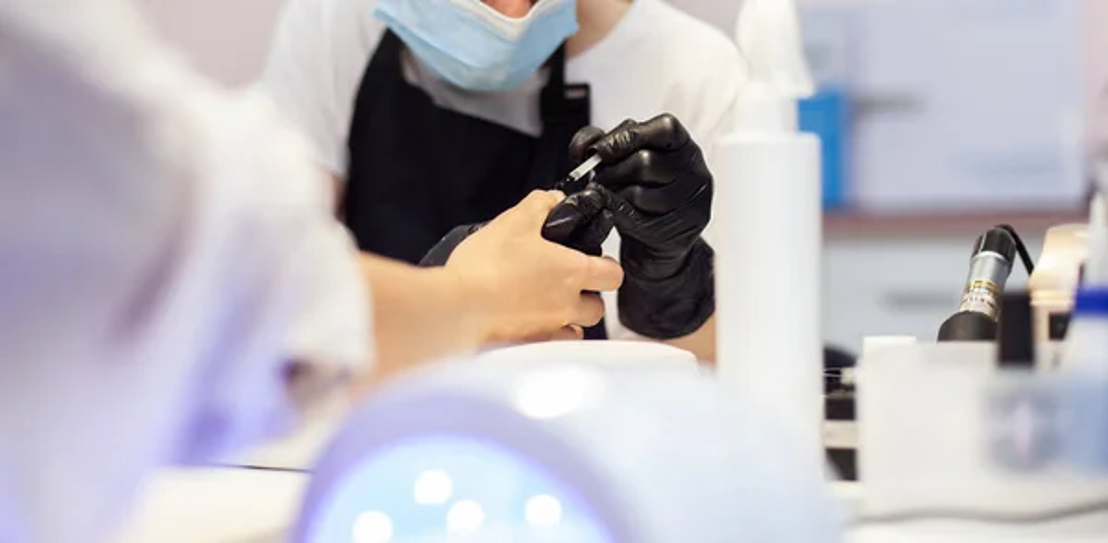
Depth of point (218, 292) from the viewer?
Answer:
From where the picture was taken, point (218, 292) is about 78.3 centimeters away.
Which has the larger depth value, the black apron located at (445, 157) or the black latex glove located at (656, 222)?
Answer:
In terms of distance to the camera, between the black apron located at (445, 157) and the black latex glove located at (656, 222) the larger belongs to the black apron.
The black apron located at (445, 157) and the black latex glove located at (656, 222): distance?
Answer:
Straight-line distance, the black apron located at (445, 157) to the black latex glove located at (656, 222): 35.5 centimeters.
